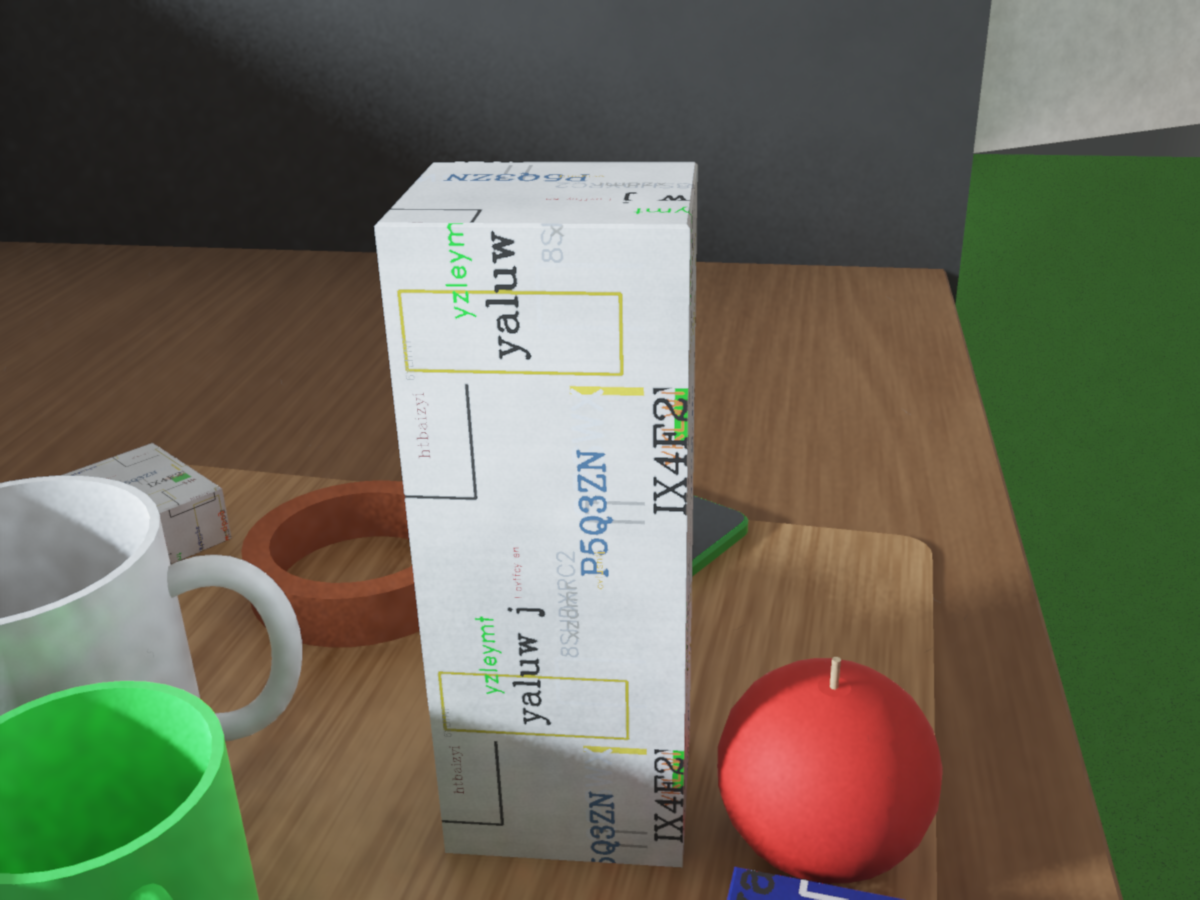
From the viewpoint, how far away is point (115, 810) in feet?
1.154

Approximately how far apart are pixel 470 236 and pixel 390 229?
20mm

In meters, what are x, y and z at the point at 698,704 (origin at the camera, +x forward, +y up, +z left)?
(0.453, -0.097, -0.037)

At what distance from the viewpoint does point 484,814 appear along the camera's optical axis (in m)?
0.379

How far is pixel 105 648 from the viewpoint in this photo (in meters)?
0.349

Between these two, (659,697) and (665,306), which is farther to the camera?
(659,697)

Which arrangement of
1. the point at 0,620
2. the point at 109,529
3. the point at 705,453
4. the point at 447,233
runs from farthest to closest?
the point at 705,453 > the point at 109,529 > the point at 0,620 > the point at 447,233

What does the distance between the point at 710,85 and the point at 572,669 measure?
0.621 meters

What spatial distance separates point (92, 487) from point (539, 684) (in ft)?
0.556

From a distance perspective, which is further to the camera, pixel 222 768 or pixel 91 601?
pixel 91 601

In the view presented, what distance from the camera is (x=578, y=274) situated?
0.293 meters

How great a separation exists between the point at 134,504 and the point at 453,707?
12.8 cm

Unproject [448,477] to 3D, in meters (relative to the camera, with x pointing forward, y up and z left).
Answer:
(0.323, -0.007, 0.041)

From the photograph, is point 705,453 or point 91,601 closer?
point 91,601

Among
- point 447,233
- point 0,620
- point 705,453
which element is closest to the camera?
point 447,233

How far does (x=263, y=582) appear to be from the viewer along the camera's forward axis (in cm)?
38.5

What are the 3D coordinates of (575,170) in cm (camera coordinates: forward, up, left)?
(33.4, 7.8, 0.7)

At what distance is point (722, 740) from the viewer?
0.373 m

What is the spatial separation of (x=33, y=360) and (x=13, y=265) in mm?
227

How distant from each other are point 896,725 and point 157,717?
0.698ft

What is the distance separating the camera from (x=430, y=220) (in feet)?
0.963

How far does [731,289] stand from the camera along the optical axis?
87.2 cm

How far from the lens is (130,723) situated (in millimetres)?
339
